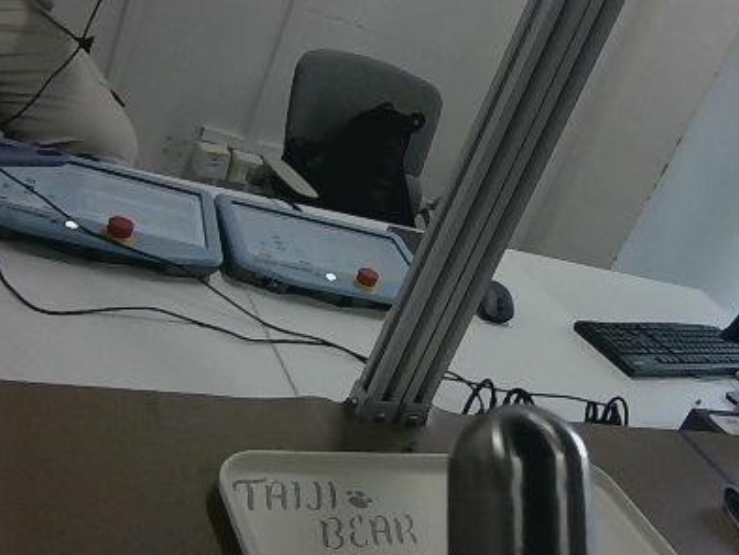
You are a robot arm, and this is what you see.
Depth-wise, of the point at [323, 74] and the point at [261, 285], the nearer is the point at [261, 285].
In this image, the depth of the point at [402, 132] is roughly 2.2 meters.
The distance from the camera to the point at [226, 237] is 1.2 meters.
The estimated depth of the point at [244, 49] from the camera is 2.7 meters.
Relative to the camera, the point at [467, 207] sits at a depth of 0.7 meters.
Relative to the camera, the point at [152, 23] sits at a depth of 2.5 meters.
